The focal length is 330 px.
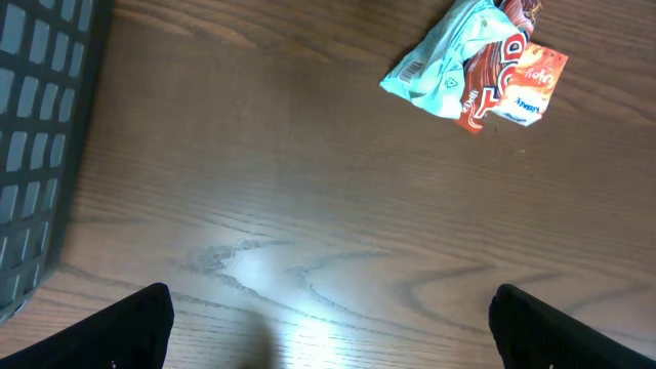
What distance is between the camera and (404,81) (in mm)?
313

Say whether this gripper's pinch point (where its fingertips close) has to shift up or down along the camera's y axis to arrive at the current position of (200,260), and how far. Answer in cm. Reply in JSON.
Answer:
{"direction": "down", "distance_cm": 4.4}

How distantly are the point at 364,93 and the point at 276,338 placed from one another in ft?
0.90

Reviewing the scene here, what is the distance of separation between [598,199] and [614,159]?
0.155 ft

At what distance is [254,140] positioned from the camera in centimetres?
33.3

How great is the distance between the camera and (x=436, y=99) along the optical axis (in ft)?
0.99

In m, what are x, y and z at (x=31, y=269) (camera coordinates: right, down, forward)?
(-0.249, 0.070, 0.274)

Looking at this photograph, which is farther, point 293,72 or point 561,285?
point 561,285

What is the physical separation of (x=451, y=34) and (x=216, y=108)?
228 mm

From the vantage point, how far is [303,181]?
34.1 centimetres

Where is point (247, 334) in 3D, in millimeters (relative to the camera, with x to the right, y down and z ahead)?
(-88, 158, 350)

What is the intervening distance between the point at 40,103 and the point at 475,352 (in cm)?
46.5

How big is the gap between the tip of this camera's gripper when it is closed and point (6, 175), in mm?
243

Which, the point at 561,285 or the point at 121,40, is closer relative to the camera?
the point at 121,40

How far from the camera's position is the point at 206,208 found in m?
0.34

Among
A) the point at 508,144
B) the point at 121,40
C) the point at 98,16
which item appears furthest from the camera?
the point at 508,144

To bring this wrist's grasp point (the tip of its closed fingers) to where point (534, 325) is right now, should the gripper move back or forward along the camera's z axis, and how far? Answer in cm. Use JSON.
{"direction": "back", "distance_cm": 2.0}

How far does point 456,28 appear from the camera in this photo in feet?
0.95

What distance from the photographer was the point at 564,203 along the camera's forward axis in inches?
14.48

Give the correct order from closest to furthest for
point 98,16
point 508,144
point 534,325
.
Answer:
point 534,325 < point 98,16 < point 508,144

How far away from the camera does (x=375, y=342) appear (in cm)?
36.4

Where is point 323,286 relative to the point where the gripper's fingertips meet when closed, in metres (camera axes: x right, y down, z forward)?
(-0.007, 0.074, 0.258)

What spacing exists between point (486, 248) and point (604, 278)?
15.1cm

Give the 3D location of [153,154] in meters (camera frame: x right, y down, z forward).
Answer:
(-0.175, -0.030, 0.326)

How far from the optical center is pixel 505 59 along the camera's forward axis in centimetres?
31.0

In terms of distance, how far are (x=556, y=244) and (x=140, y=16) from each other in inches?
19.44

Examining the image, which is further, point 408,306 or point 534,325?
point 408,306
